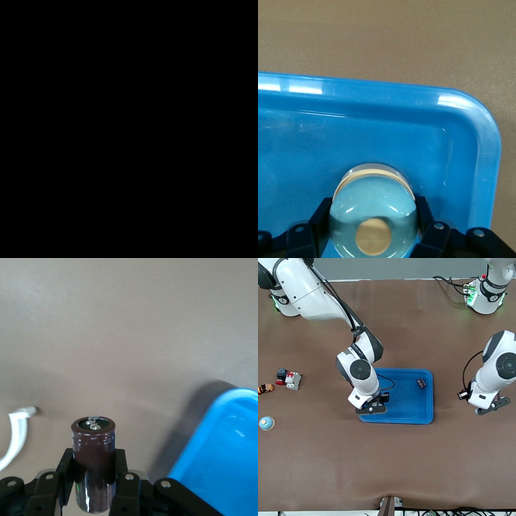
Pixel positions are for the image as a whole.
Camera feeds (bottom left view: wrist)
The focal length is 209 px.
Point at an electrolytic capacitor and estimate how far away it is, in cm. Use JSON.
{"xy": [93, 464], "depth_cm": 13.1}
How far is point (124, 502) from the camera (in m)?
0.089
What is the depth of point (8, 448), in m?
0.313
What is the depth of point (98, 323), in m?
0.265
